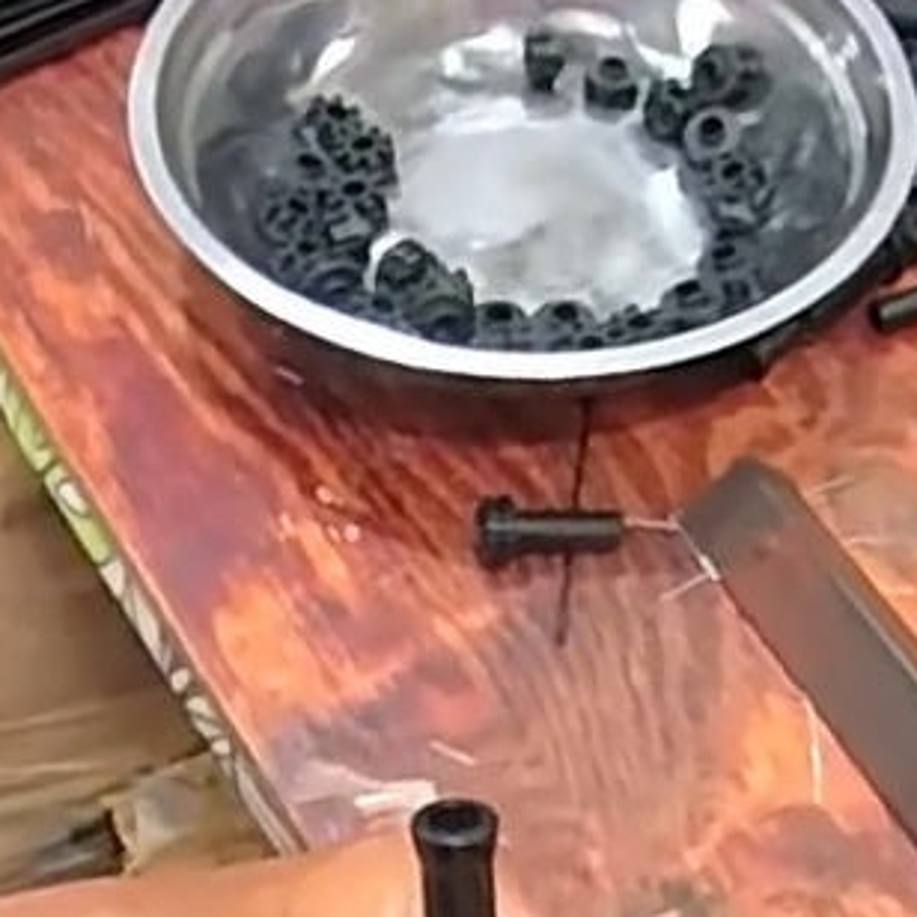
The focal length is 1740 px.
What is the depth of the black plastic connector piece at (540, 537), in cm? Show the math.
Edges: (474, 534), (625, 521)
Actual size ≈ 4.0 cm
Size in the image = √((625 - 474)² + (534 - 521)²) = 152 px
Depth = focal length × actual size / size in the image = 1740 × 4.0 / 152 = 45.8 cm
